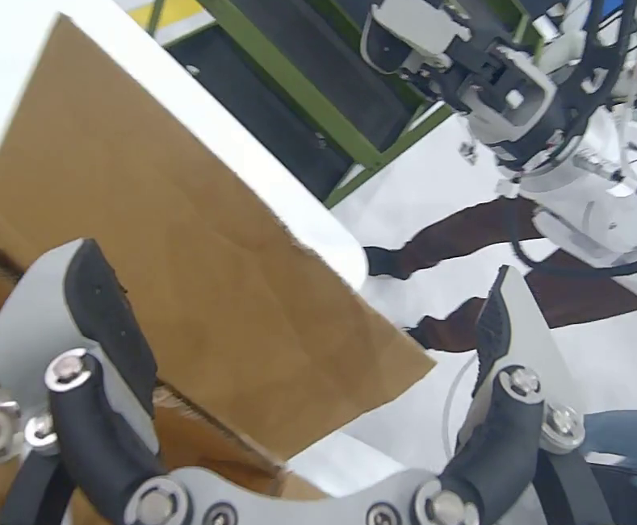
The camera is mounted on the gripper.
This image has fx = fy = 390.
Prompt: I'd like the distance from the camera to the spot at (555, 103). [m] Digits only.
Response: 0.247

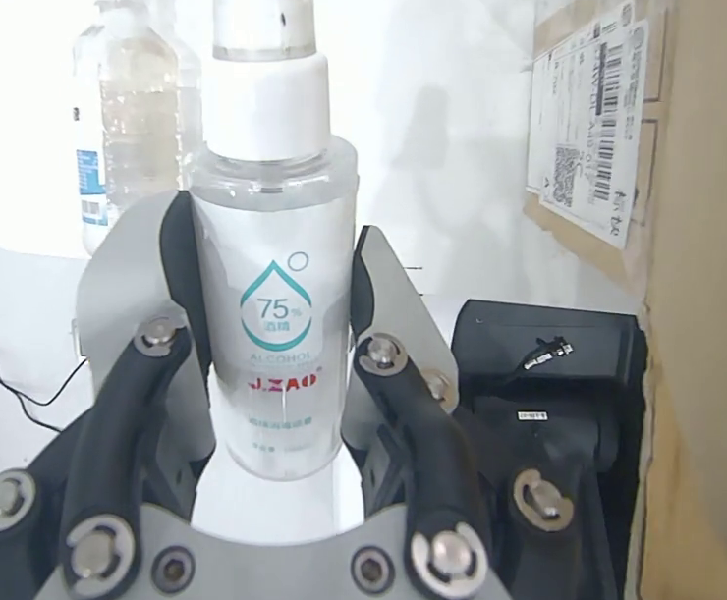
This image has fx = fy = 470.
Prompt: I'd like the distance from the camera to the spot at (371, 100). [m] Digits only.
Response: 0.293

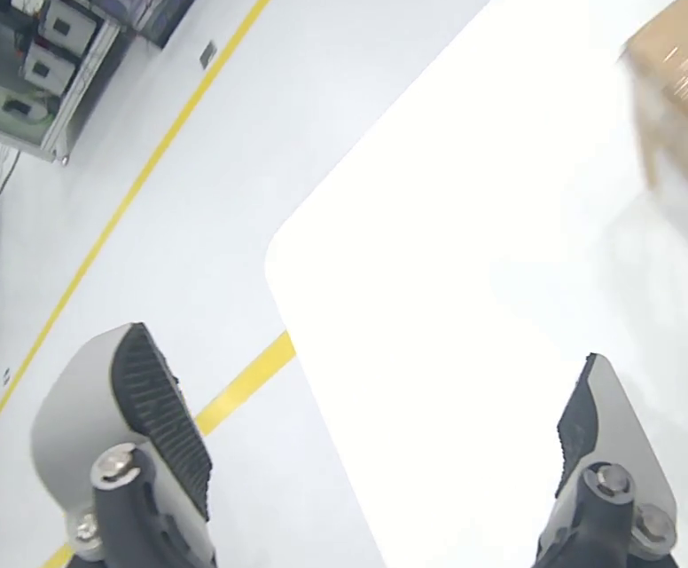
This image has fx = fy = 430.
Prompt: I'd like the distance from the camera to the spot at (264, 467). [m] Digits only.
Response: 1.328

